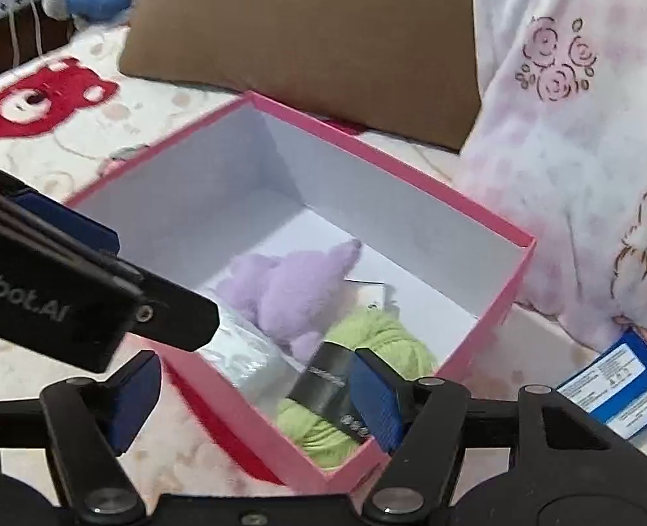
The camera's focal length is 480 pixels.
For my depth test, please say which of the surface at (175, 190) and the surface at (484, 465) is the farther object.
surface at (175, 190)
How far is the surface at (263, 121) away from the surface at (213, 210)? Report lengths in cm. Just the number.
10.1
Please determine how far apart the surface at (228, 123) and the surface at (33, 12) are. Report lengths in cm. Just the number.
105.7
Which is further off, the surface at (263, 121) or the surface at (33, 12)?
surface at (33, 12)
